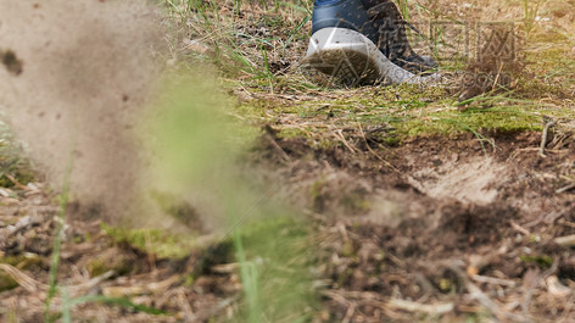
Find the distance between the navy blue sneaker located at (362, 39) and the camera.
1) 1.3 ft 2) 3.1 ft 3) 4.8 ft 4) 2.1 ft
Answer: 3
